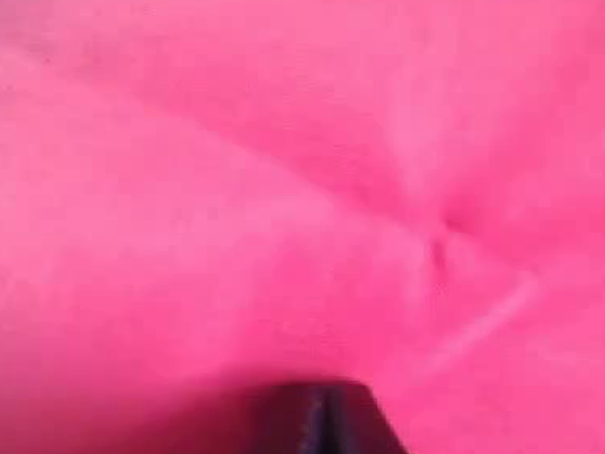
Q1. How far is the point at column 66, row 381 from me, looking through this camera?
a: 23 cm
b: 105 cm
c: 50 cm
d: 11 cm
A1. d

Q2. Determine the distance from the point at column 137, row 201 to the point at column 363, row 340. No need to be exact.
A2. 4 cm

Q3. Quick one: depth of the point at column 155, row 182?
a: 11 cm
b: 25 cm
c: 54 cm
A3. a

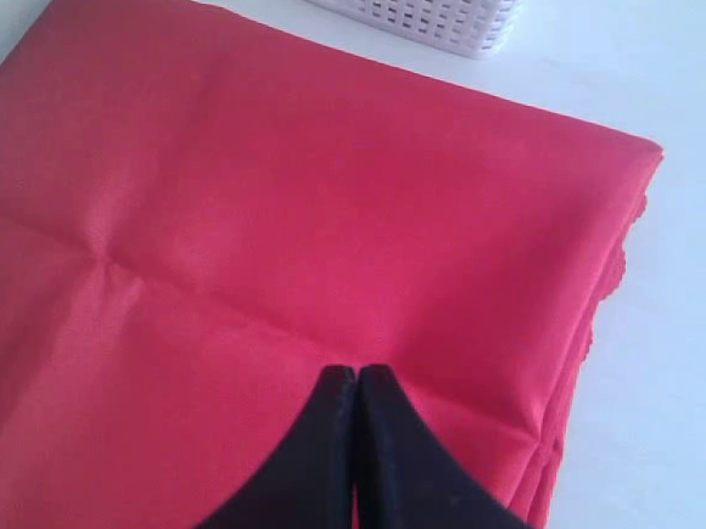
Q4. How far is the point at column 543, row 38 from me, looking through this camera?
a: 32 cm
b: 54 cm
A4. a

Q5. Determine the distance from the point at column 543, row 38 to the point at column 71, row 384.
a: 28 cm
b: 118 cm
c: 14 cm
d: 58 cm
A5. a

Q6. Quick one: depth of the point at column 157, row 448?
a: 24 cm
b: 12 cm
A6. a

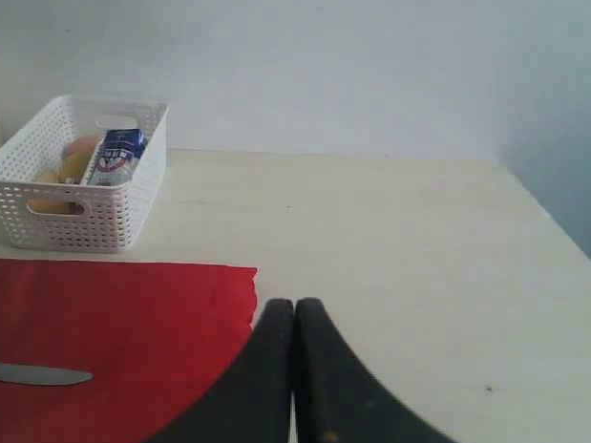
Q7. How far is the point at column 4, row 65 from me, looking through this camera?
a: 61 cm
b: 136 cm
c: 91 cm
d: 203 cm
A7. a

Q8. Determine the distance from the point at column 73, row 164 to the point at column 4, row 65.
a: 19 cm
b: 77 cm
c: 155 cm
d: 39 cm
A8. a

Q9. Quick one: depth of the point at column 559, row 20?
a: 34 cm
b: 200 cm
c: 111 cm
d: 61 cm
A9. d

